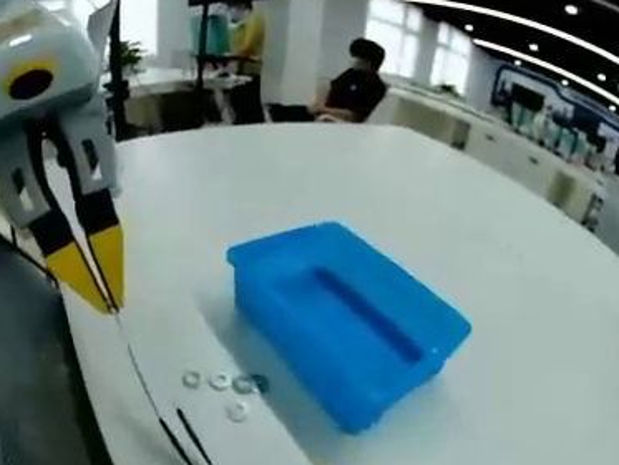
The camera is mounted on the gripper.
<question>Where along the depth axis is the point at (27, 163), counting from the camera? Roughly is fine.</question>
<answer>Its depth is about 145 mm.</answer>
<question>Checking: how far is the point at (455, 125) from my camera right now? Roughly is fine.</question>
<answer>Depth: 3503 mm.</answer>
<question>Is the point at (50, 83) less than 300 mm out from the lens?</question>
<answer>Yes</answer>
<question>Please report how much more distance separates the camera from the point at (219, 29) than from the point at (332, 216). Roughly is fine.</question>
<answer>The point at (219, 29) is 1149 mm farther back.</answer>
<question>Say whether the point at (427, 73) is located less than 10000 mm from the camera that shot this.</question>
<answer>Yes</answer>
